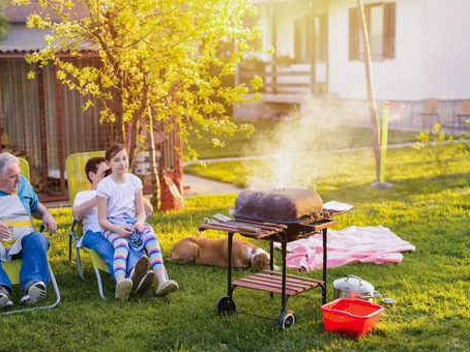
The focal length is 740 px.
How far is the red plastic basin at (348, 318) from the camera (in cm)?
460.5
